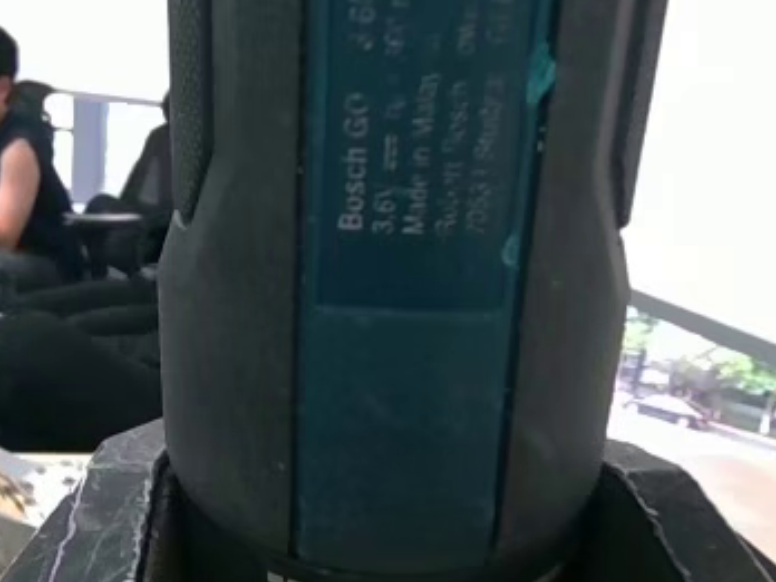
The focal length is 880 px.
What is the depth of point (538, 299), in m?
0.062
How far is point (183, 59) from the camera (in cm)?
6.3
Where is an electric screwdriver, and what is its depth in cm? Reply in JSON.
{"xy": [411, 74], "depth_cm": 5.7}
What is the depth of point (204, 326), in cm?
6.7
